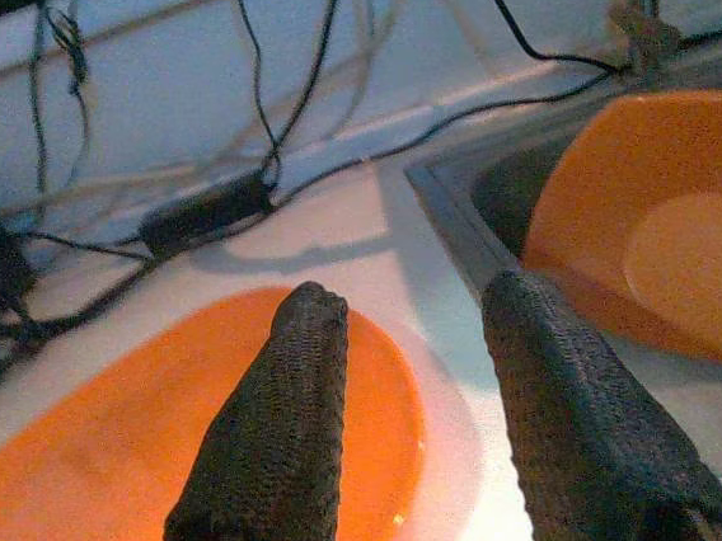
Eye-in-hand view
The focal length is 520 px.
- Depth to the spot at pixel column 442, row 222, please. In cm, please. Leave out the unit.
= 37.2
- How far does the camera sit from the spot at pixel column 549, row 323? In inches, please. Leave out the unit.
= 3.0
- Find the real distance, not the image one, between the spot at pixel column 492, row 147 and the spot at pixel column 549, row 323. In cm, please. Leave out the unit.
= 42.7
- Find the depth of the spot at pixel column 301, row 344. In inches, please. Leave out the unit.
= 3.1
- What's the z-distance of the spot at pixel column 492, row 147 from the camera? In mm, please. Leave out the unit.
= 473
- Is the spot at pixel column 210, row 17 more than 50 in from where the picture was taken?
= nope
